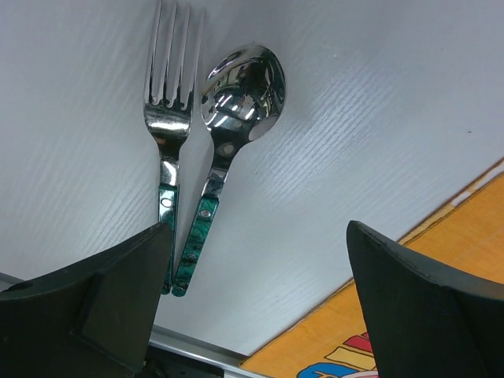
<question>From the camera's perspective, does the green handle seen at (207, 206) sit right or left of the hand?</question>
<answer>Left.</answer>
<question>what's the camera-frame offset from the spoon seen at (244, 90) to the green handle seen at (207, 206) (left/right, up/down, forward/back)? No need to be exact.</question>
<answer>Left by 1 in, down by 2 in, forward by 2 in.</answer>
